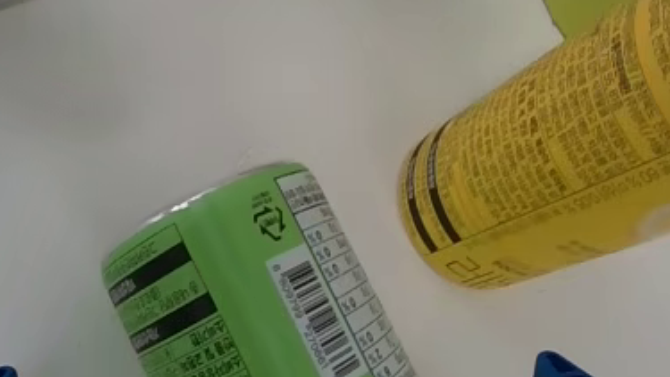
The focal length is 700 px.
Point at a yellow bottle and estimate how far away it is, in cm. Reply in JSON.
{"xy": [615, 133], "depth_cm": 17.2}
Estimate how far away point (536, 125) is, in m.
0.19
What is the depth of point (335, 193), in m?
0.25
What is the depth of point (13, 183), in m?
0.21
